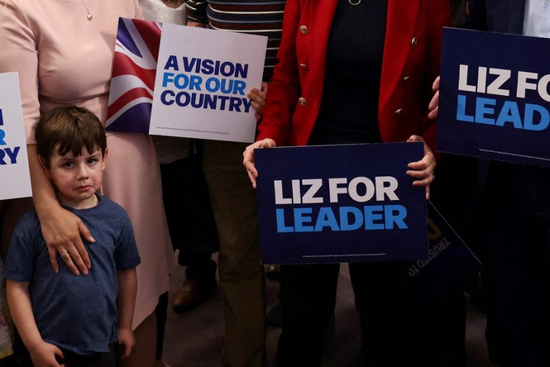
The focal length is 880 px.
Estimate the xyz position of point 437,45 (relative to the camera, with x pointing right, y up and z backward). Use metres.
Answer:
(0.48, 0.40, -2.53)

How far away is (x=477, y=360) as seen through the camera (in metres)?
3.53

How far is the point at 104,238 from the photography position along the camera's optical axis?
255 cm

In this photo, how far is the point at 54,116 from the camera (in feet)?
8.24

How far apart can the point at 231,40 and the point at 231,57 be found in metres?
0.05

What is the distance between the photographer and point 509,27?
2.40 meters

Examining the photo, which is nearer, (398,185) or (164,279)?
(398,185)

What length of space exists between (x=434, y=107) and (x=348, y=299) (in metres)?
1.94

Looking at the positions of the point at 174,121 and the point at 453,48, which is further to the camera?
the point at 174,121

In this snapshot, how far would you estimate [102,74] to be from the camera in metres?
2.67

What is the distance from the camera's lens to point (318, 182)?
247 centimetres

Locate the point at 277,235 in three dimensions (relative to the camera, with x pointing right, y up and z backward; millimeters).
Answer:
(10, -147, -2532)

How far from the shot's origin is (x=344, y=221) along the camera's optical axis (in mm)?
2496

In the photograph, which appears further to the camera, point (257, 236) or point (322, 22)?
point (257, 236)

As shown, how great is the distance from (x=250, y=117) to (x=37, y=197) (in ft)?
2.36

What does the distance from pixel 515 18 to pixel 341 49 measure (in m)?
0.50

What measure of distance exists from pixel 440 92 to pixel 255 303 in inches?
44.5

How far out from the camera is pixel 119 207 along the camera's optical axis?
264cm

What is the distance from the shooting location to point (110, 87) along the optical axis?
2.70 m

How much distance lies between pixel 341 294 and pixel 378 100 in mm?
1943

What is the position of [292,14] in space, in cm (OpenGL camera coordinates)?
(5, 51, -262)
